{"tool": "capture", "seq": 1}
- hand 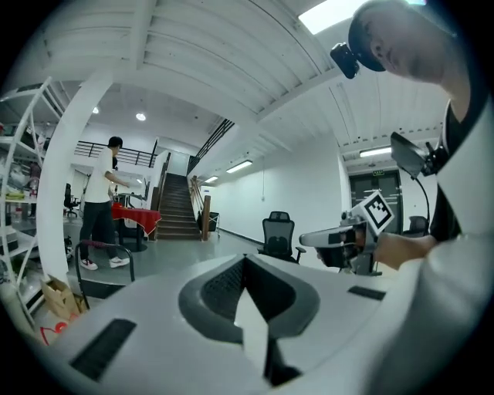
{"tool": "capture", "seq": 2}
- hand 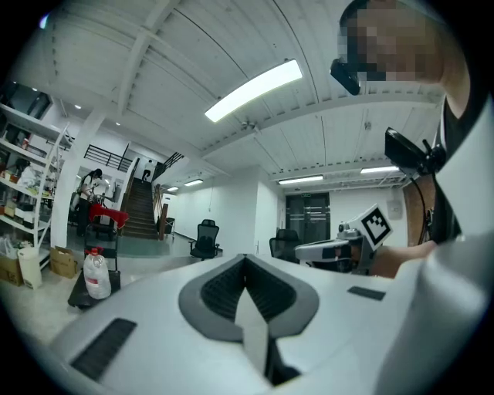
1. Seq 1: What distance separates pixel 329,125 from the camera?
1.71 metres.
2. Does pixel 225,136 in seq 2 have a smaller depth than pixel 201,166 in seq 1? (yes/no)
Yes.
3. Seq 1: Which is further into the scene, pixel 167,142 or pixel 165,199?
Pixel 167,142.
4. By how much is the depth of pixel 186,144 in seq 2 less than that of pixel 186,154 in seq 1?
5.13 metres.
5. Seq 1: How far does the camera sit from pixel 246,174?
3.91 metres.
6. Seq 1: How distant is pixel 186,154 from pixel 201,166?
4.71 metres.
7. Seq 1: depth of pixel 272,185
2.94 metres.
